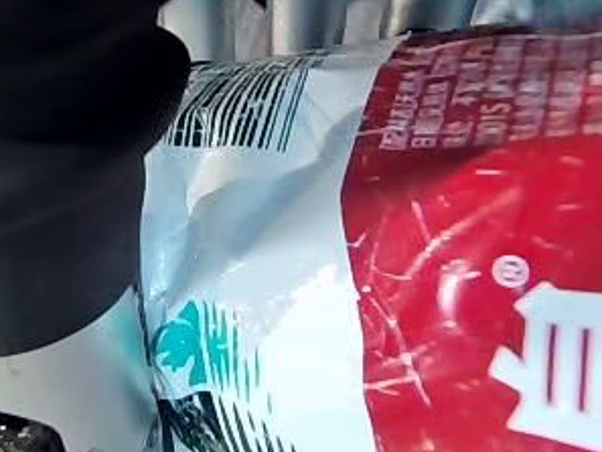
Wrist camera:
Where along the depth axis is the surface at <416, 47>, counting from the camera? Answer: 8 centimeters
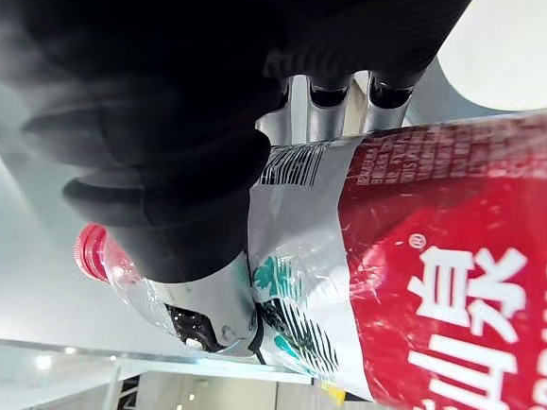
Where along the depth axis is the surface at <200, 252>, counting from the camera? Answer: 6 centimeters
